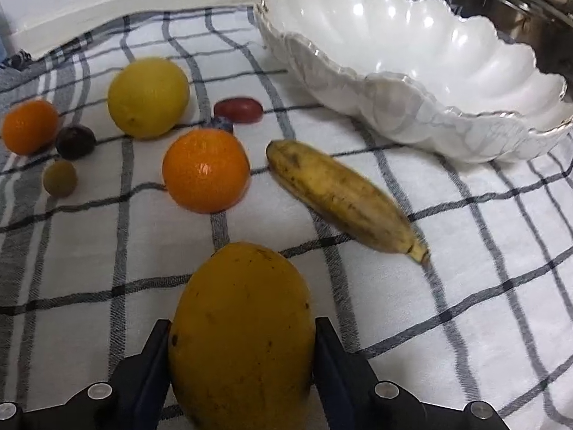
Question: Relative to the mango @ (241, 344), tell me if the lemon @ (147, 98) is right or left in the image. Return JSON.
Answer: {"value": "left"}

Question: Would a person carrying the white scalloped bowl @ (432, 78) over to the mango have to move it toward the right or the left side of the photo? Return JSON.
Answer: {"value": "left"}

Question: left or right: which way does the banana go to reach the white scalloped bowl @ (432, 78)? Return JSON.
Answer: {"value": "right"}

